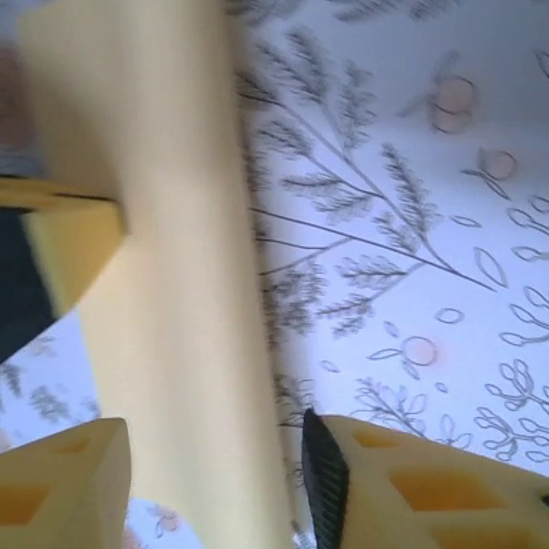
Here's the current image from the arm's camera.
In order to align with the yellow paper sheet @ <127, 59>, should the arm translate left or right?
I'm going with left.
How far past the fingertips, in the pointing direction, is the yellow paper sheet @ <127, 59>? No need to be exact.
It's 11 cm.
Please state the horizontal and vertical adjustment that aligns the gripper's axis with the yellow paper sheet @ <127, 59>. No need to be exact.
Shift 3 cm left and 5 cm up.
